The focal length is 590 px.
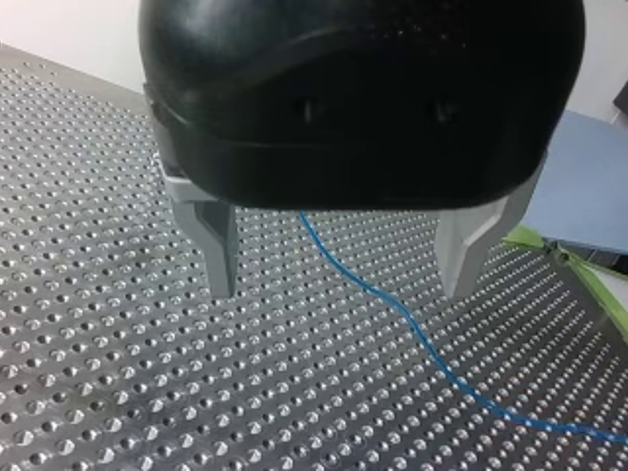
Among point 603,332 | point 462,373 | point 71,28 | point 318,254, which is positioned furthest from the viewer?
point 71,28

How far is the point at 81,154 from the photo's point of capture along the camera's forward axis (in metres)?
0.544

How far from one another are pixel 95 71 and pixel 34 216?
2.586 ft

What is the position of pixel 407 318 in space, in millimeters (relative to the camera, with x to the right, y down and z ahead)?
(83, 75, 534)

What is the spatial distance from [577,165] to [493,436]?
813 millimetres

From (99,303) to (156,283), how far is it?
50 millimetres

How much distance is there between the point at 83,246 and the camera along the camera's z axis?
1.422ft

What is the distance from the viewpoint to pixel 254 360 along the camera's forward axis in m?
0.410

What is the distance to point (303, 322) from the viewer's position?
466mm

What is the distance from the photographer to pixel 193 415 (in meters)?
0.347

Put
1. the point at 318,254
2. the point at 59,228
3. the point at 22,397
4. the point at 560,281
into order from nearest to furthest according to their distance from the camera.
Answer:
the point at 22,397 → the point at 59,228 → the point at 318,254 → the point at 560,281

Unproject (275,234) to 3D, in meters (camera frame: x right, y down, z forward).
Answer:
(-0.037, -0.001, 0.568)

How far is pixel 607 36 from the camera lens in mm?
1356

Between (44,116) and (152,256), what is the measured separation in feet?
0.732

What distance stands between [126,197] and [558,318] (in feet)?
1.566

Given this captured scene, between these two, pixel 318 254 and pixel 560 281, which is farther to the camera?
pixel 560 281

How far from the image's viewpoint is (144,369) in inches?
14.09

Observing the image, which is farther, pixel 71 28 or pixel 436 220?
pixel 71 28

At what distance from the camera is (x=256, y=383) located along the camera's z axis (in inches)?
15.30

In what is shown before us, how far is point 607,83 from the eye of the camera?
55.89 inches

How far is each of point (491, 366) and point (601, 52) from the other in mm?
1113

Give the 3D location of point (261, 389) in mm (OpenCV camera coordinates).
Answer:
(-34, 101, 385)

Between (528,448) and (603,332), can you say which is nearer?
(528,448)
